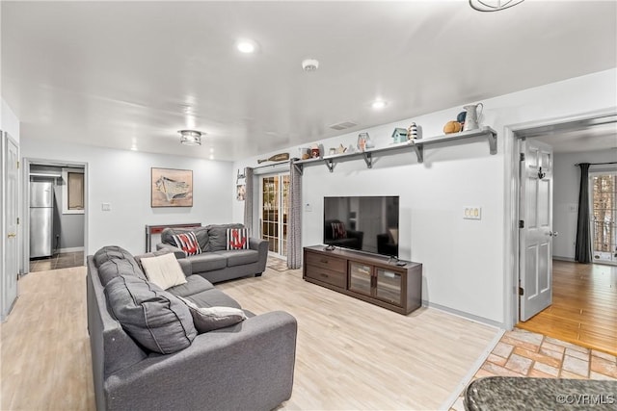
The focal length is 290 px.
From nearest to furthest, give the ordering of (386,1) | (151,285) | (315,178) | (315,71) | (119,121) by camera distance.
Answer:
(386,1)
(151,285)
(315,71)
(119,121)
(315,178)

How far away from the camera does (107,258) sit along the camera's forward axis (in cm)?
239

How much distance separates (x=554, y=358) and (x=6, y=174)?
561 cm

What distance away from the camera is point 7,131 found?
3232 mm

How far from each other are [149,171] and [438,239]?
582 cm

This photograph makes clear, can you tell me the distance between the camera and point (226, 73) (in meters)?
2.44

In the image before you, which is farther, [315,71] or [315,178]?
[315,178]

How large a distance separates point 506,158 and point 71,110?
16.0 ft

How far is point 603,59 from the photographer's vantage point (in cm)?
217

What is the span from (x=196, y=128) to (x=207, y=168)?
115 inches

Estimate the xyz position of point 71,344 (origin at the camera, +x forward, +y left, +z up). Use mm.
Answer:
(2557, 2116, -1241)

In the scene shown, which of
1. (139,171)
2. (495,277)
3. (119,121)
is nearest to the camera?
(495,277)

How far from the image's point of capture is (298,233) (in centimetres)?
528

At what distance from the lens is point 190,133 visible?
4363mm

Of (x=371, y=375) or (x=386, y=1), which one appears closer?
(x=386, y=1)

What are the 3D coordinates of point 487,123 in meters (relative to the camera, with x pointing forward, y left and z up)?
(3.03, -1.89, 0.87)

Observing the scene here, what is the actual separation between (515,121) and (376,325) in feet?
8.11

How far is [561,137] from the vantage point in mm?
4707

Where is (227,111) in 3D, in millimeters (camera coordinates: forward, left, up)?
(3447, 982, 1139)

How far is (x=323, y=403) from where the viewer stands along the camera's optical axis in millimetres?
1848

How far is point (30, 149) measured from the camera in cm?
496

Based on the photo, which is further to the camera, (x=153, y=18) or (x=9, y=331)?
(x=9, y=331)

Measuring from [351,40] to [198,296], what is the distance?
8.12ft
